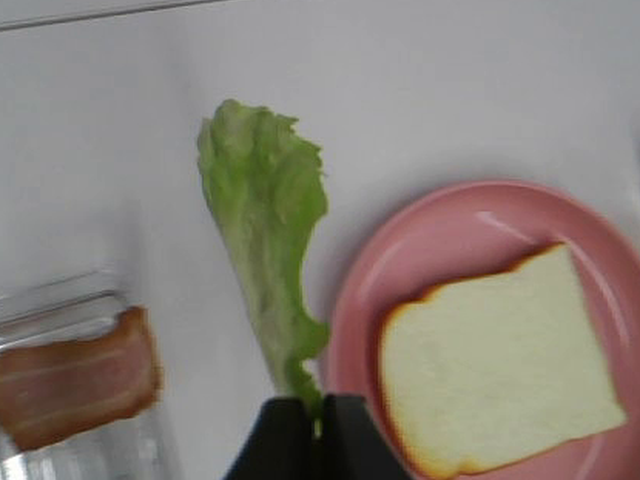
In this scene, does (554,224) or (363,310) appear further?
(554,224)

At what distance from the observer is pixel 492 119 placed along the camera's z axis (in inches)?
18.63

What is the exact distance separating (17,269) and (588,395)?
312 millimetres

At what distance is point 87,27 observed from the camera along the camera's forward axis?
1.369 ft

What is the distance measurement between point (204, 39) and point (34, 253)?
0.152 meters

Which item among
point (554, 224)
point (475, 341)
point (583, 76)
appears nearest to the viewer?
point (475, 341)

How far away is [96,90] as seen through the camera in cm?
41.2

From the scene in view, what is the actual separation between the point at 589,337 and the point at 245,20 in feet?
0.872

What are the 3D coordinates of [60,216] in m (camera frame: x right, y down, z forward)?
(-0.134, -0.012, 0.394)

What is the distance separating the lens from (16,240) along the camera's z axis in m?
0.386

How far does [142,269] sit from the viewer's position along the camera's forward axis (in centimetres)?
40.0

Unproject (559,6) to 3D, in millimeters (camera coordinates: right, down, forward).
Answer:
(155, -151, 501)

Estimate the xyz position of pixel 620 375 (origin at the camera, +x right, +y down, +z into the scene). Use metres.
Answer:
(0.176, 0.080, 0.450)

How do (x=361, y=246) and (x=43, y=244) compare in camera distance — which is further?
(x=361, y=246)

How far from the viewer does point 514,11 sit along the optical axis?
49.1 cm

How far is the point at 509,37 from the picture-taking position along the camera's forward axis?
0.487 meters

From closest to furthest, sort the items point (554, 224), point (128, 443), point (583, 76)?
point (128, 443) → point (554, 224) → point (583, 76)

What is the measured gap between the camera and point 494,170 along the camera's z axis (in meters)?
0.467

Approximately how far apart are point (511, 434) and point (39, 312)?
0.828ft

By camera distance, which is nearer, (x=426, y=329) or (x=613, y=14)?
(x=426, y=329)

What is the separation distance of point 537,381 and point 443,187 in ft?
0.385

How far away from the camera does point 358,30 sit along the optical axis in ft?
1.511
